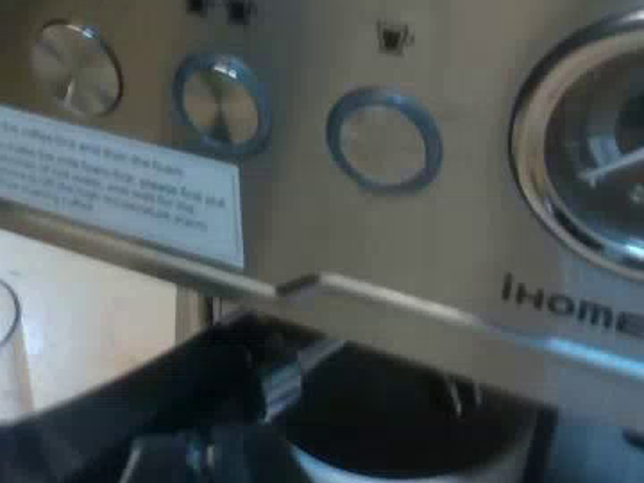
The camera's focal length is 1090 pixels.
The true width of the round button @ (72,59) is 0.019 m.
